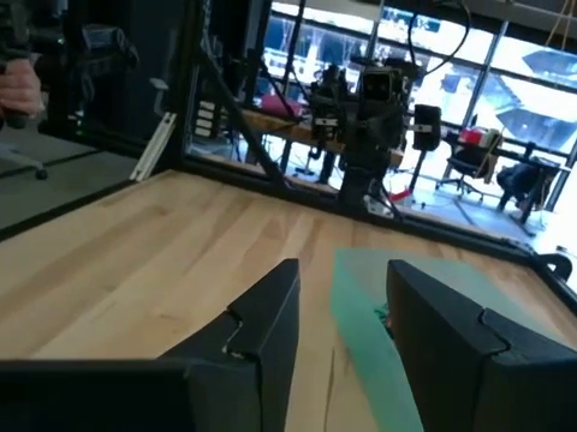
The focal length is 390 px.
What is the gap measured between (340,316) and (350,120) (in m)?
0.315

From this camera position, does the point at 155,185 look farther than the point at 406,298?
Yes

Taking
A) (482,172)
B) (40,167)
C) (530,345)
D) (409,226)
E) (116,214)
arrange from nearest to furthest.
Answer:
1. (530,345)
2. (116,214)
3. (409,226)
4. (40,167)
5. (482,172)

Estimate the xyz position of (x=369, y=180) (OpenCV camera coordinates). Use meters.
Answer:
(0.154, -0.067, 0.735)

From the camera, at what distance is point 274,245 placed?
56.4 centimetres

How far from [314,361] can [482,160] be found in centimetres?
427.4

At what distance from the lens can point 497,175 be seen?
159.40 inches

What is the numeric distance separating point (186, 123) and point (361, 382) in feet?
1.921

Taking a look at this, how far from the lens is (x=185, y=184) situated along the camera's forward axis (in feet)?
2.370

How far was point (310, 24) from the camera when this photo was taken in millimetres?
4119

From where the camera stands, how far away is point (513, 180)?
156.22 inches

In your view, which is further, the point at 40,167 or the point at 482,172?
the point at 482,172

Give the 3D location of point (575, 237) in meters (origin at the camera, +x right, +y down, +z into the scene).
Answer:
(3.014, 0.222, 3.892)

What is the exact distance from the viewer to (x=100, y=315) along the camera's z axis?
1.168 feet

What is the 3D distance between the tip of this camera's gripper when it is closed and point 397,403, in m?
0.219

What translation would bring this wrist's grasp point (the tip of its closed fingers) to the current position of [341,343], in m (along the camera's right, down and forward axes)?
(0.036, 0.109, 0.279)

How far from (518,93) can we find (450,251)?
13.969 feet

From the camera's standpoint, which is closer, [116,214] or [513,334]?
[513,334]

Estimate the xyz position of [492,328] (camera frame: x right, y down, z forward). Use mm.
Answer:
(36, 20, 66)

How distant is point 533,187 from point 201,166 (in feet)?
13.640

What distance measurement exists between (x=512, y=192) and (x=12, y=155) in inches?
170.27

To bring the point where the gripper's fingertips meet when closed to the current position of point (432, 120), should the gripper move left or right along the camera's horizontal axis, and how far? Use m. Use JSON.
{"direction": "right", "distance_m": 0.190}

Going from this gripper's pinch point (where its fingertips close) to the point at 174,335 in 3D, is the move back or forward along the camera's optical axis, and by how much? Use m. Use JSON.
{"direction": "forward", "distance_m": 0.242}

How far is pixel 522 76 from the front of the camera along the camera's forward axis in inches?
157.89

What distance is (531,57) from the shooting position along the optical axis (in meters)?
3.949

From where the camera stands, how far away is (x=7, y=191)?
215.3cm

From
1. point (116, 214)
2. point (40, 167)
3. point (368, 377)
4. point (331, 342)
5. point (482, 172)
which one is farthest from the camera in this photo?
point (482, 172)
